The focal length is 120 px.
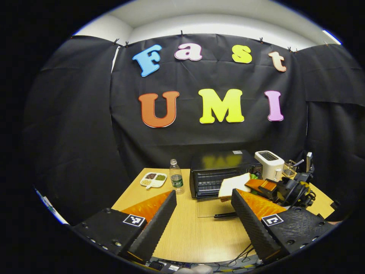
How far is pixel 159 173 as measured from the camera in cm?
73.6

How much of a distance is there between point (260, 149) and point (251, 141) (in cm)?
12.3

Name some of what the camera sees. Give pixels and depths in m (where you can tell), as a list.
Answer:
- wire basket (290, 167)
- divided snack plate (153, 179): 0.663 m
- white toaster (269, 163): 0.465 m
- water bottle (176, 178)
- black electric oven (225, 172): 0.443 m

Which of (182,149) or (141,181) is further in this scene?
(182,149)

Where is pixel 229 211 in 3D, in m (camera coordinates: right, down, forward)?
(0.176, 0.355, 0.384)

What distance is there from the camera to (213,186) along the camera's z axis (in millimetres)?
528

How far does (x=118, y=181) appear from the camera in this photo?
0.837 metres

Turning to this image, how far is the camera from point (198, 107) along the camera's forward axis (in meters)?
0.817

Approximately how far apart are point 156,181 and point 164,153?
287 millimetres

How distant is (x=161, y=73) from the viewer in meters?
0.787

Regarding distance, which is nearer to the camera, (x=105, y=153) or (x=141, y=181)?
(x=141, y=181)

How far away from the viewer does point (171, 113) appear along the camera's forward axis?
839 millimetres

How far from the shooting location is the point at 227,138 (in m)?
0.819

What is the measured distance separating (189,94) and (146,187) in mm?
727

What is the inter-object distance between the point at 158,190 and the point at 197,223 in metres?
0.297

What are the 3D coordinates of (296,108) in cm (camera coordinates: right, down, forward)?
(93.1, -28.6, 64.9)

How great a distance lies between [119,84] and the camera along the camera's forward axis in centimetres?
79.6

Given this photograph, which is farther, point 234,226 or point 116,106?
point 116,106
